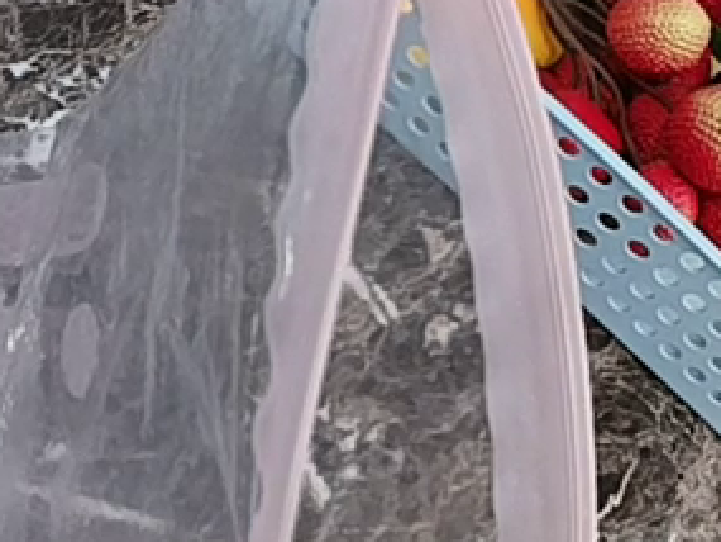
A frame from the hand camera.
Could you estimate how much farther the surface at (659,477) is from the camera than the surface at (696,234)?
2.4 inches
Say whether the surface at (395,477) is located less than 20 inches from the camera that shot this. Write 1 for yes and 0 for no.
1
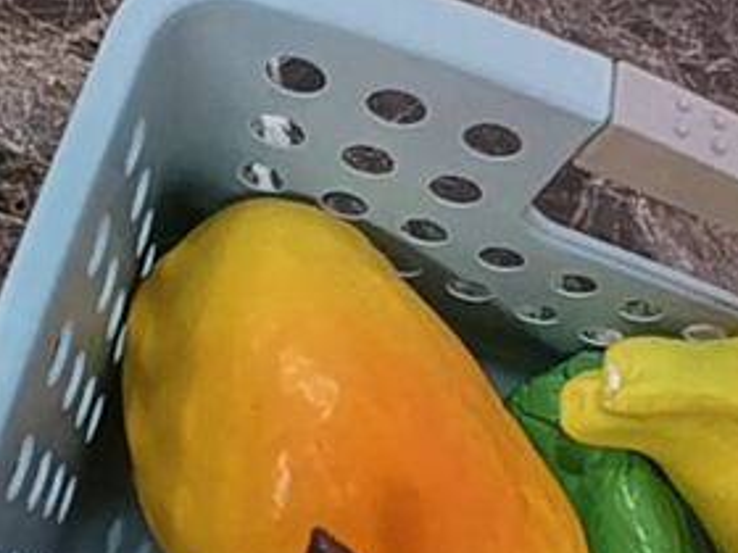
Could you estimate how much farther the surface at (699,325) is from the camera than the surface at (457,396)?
0.8 inches
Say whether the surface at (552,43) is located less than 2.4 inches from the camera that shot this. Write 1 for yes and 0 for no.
0
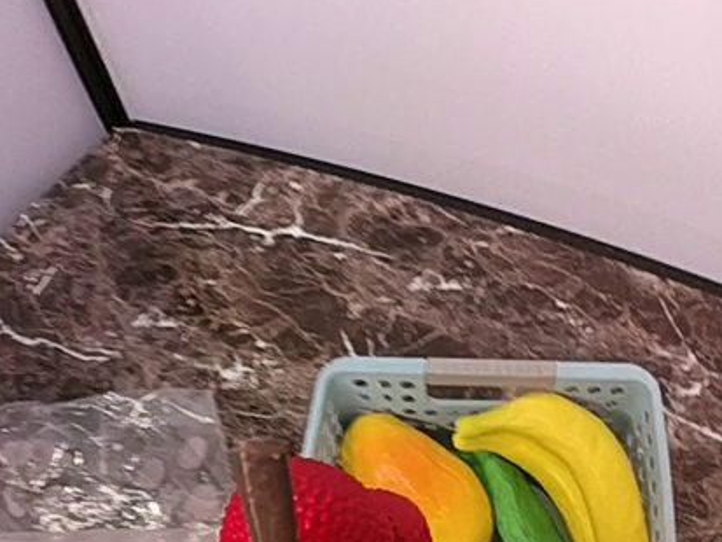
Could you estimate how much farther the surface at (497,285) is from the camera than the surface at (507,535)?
6.7 inches
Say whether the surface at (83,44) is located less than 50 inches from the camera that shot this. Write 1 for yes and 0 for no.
1
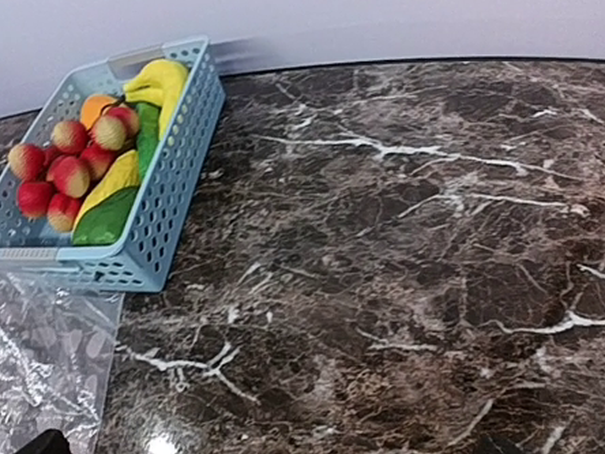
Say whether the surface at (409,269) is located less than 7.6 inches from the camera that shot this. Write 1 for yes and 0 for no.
0
